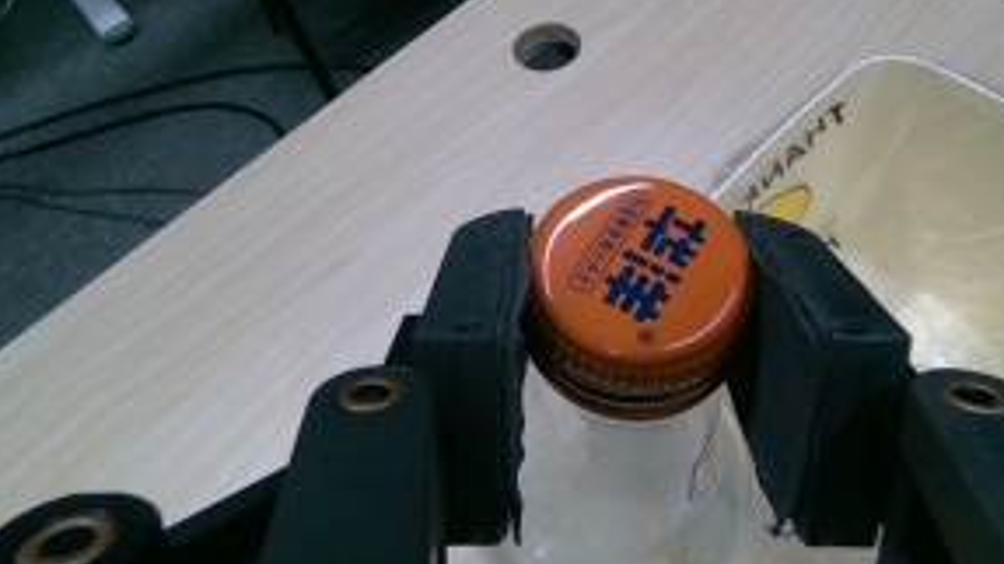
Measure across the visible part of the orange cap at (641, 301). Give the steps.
Real size: about 3.0 cm
Edge pixels: (641, 176), (641, 415)
Size in pixels = 415 - 176 = 239 px
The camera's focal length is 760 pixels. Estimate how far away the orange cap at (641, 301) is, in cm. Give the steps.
Depth = focal length * real size / size in pixels = 760 * 3.0 / 239 = 9.5 cm
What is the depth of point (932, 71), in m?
0.32
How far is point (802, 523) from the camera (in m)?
0.08
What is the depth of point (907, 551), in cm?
7.2
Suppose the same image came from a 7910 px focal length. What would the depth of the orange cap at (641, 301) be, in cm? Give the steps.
Depth = focal length * real size / size in pixels = 7910 * 3.0 / 239 = 99.3 cm
